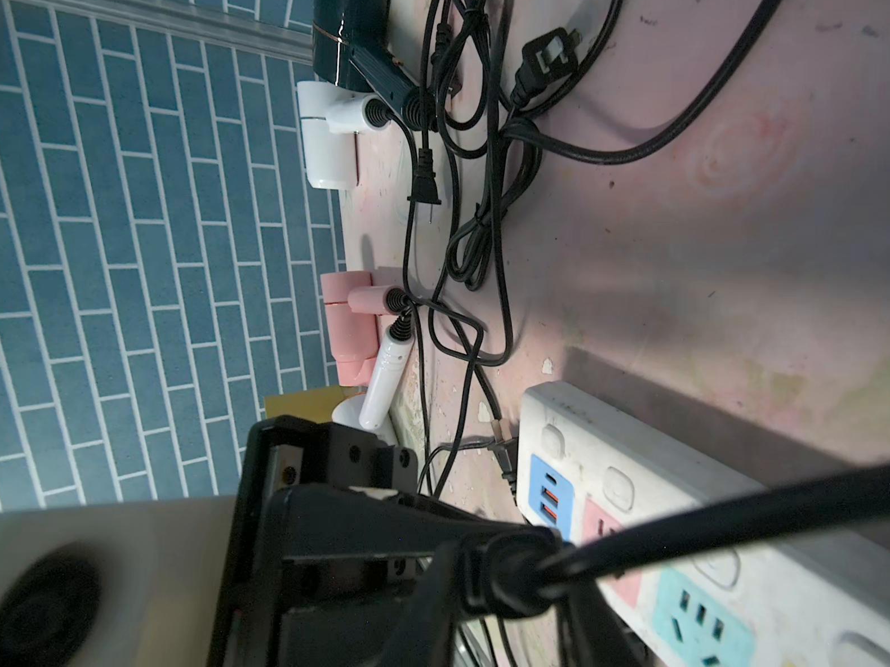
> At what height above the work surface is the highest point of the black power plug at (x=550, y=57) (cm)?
2.4
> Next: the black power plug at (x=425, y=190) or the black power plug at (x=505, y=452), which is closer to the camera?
black power plug at (x=505, y=452)
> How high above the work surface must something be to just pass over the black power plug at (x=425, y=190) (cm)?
2.6
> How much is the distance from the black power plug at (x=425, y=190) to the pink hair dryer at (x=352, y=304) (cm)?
24.0
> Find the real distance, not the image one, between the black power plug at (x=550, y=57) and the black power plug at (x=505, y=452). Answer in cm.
22.1
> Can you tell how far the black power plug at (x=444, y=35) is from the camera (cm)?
28.1
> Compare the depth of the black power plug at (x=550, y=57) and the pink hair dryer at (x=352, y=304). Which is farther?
pink hair dryer
